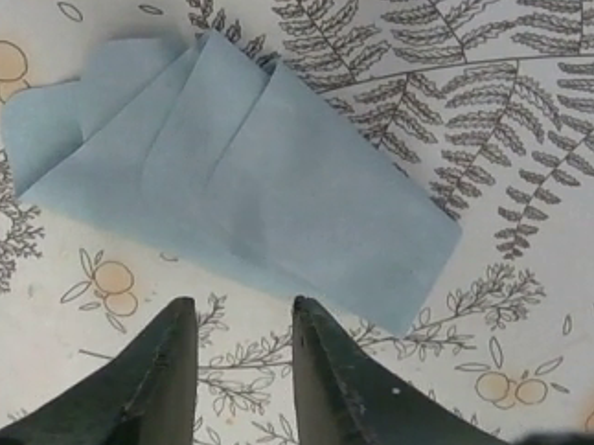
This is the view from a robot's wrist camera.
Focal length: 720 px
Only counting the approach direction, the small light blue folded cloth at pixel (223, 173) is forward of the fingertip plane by 4.0 cm.
